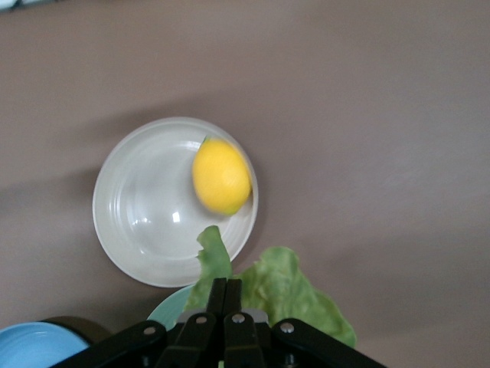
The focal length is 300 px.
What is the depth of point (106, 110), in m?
0.400
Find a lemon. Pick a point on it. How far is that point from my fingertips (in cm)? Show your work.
Where the fingertips would meet: pixel (227, 293), depth ≈ 16.4 cm
Lemon: pixel (222, 180), depth ≈ 30.4 cm
Ahead = object depth − fingertip depth = 30.4 − 16.4 = 14.0 cm
Right of the fingertips ≈ -1.4 cm
Down from the fingertips ≈ -6.5 cm
Total distance = √(ahead² + right² + down²) = √(14.0² + (-1.4)² + (-6.5)²) = 15.5 cm
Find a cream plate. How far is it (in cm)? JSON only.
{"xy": [150, 216], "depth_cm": 36.3}
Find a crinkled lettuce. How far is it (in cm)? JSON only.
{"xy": [276, 287], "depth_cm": 15.7}
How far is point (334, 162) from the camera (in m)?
0.360
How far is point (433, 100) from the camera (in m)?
0.362
